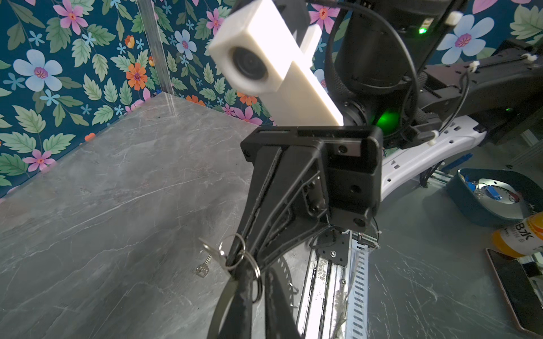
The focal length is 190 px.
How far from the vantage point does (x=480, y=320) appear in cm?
38.9

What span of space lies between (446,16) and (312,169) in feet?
0.444

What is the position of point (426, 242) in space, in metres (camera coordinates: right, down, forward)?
(0.422, 0.170, 0.481)

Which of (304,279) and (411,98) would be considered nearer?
(411,98)

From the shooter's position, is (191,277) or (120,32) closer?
(191,277)

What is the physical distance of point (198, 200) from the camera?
49.3cm

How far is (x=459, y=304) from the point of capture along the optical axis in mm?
404

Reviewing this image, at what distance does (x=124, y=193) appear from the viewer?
0.485m

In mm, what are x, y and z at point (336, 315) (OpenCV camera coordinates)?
(150, 265, 371)

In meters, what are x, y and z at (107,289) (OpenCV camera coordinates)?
(-0.290, 0.211, 0.360)

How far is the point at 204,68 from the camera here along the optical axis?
708 mm

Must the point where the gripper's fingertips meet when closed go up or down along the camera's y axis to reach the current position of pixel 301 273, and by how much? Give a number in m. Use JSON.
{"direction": "down", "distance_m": 0.157}

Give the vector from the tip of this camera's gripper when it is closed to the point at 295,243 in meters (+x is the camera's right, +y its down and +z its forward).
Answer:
(0.024, -0.005, 0.034)

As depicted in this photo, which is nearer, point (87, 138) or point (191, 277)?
point (191, 277)

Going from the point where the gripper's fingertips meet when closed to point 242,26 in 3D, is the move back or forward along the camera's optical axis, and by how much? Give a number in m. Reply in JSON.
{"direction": "back", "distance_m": 0.017}

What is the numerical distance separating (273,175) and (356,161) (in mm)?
53

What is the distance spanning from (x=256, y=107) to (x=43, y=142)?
62.9cm

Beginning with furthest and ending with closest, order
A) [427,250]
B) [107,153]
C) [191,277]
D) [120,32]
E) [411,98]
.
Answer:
[120,32], [107,153], [427,250], [191,277], [411,98]

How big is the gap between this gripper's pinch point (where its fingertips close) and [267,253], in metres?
0.021

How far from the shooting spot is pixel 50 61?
1.543 feet

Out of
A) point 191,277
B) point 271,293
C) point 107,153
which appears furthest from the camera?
point 107,153

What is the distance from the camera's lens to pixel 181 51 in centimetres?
69.9

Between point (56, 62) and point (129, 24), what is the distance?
247mm

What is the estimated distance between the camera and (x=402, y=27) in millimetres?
124

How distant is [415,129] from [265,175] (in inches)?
6.17

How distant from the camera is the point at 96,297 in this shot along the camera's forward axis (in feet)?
1.152

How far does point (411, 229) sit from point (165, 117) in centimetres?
82.3
